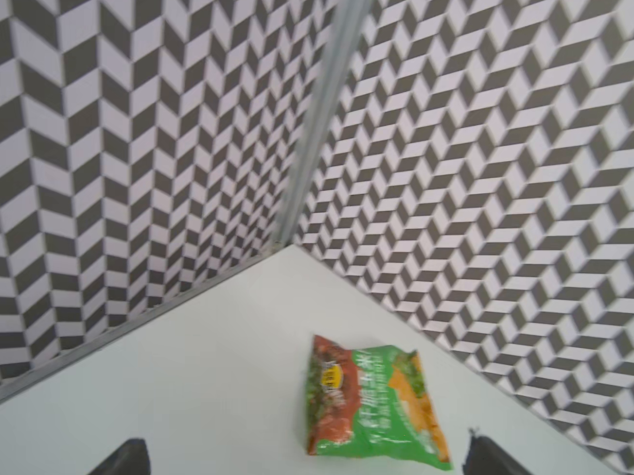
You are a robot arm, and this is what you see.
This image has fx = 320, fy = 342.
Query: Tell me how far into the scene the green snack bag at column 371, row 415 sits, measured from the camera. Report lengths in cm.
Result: 31.8
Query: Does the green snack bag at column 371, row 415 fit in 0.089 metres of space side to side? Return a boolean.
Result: false
